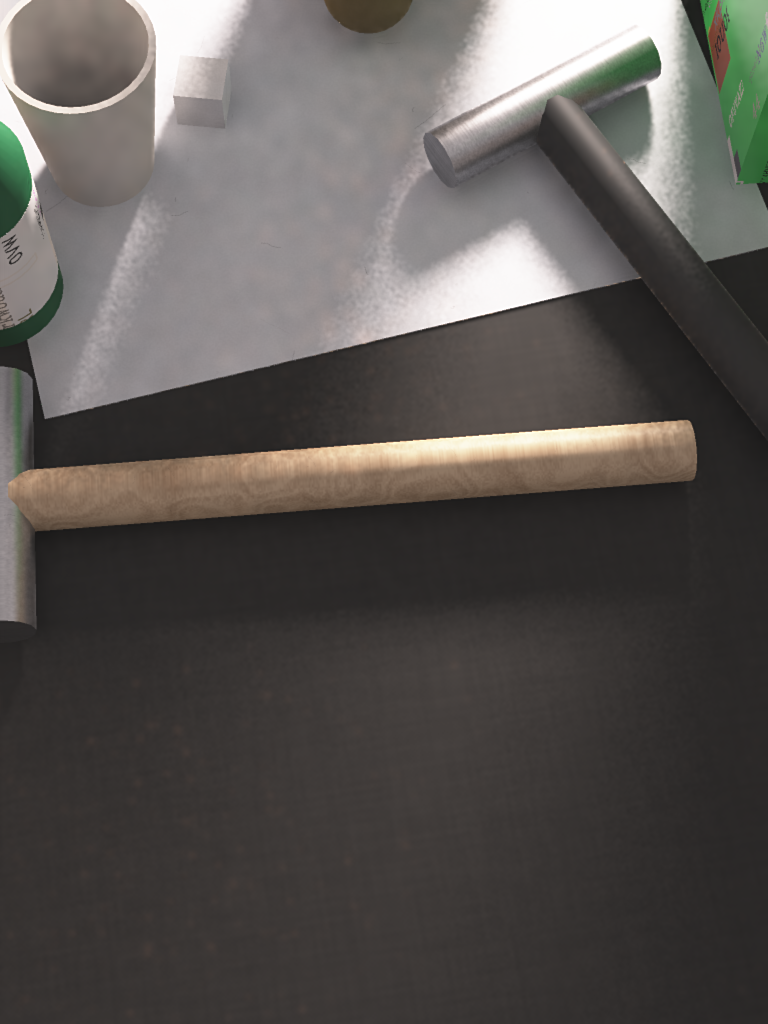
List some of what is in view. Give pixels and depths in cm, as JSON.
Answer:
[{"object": "hammer", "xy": [612, 194], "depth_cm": 76.6}, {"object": "cup", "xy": [81, 74], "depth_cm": 77.4}]

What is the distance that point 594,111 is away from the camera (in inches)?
31.50

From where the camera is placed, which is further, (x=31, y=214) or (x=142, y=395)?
(x=142, y=395)

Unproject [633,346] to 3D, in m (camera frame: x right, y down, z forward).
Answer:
(0.107, -0.071, 0.766)

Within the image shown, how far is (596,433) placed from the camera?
72.4 cm

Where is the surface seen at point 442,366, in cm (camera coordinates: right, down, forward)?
(2.5, -6.2, 76.2)

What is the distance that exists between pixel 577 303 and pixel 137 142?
200 millimetres

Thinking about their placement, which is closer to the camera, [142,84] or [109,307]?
[142,84]

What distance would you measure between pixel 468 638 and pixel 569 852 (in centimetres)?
9.4

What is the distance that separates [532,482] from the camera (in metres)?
0.721

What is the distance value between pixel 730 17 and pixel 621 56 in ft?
0.163

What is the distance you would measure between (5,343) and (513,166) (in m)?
0.238

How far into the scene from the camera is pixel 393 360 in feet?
2.502

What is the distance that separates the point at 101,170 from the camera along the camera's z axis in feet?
2.481

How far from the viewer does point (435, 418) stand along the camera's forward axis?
75.2 centimetres

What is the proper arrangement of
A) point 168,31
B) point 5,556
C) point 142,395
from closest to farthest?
point 5,556
point 142,395
point 168,31

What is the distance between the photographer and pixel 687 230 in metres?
0.788

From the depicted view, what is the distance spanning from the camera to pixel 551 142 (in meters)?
0.782
